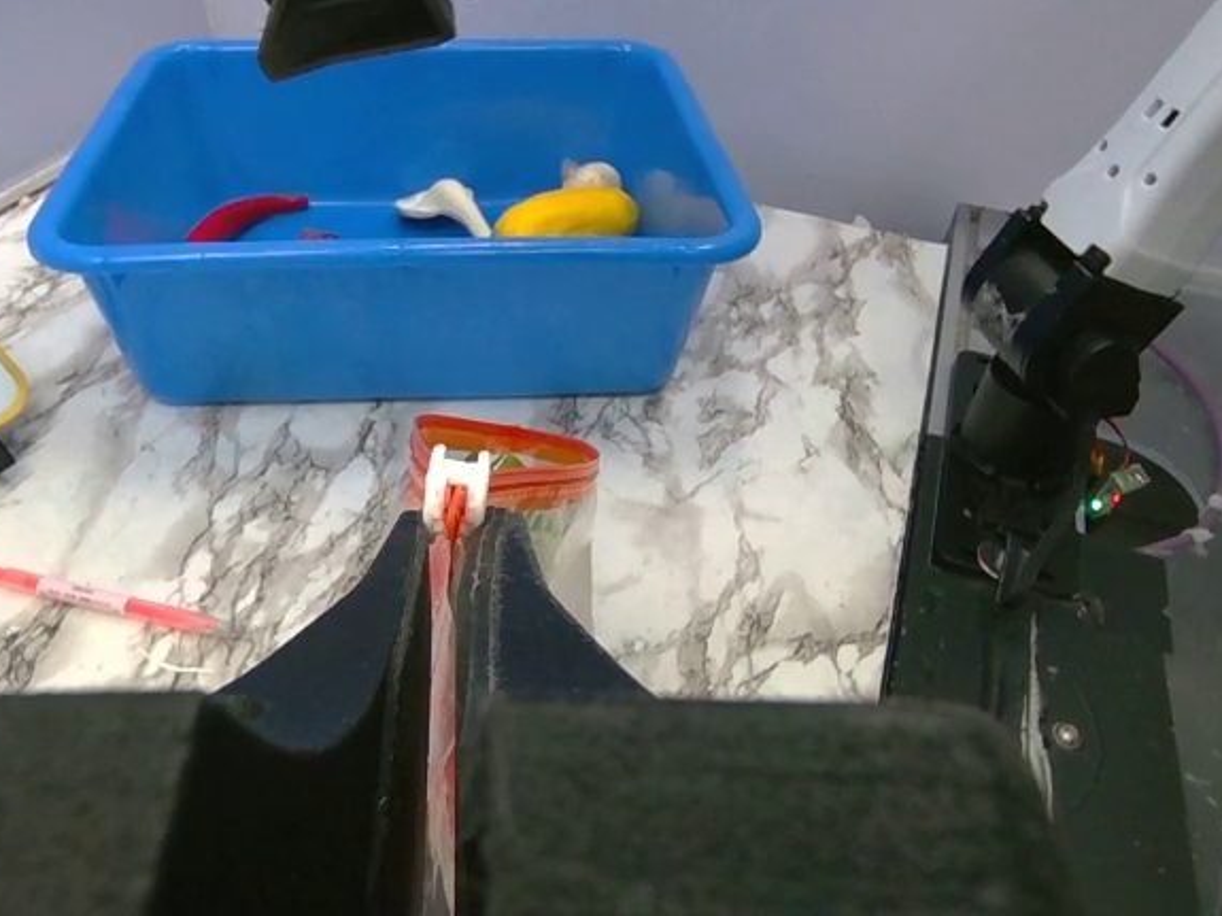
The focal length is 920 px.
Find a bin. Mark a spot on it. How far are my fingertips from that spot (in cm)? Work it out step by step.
Where the fingertips would meet: at (458, 532), depth ≈ 14.9 cm
Bin: at (402, 321), depth ≈ 51.4 cm
Forward = object depth - fingertip depth = 51.4 - 14.9 = 36.5 cm
Right of the fingertips ≈ -4.9 cm
Down from the fingertips ≈ -7.2 cm
Total distance = sqrt(forward^2 + right^2 + down^2) = sqrt(36.5^2 + (-4.9)^2 + (-7.2)^2) = 37.5 cm
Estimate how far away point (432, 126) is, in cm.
72.1
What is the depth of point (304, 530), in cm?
49.2
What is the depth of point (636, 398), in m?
0.580
